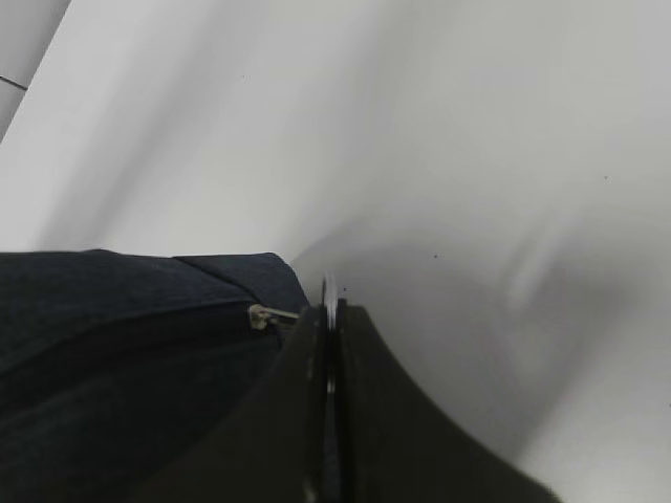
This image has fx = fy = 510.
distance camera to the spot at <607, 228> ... 19.5 centimeters
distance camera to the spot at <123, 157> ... 46.2 centimeters
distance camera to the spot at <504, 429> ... 19.5 centimeters
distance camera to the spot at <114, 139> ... 48.3 centimeters
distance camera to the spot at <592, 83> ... 21.5 centimeters
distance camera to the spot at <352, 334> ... 9.9 centimeters
